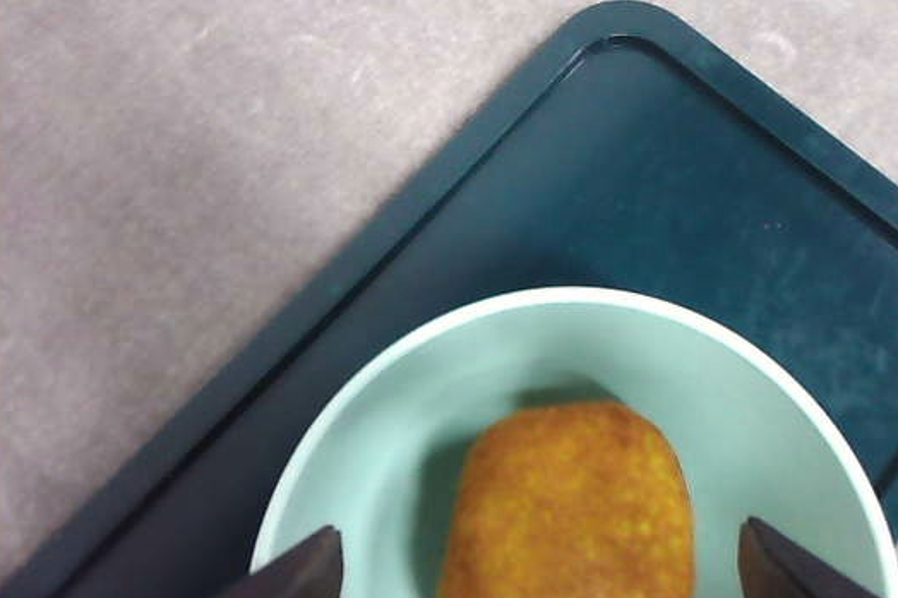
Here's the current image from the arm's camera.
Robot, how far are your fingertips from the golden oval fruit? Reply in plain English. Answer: The Euclidean distance from the gripper fingertips to the golden oval fruit is 3.4 centimeters.
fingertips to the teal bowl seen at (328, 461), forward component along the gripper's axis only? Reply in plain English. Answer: The forward offset of the teal bowl from the gripper's fingertips along the gripper's axis is 3.2 centimeters.
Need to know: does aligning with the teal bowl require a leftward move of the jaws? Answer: Yep.
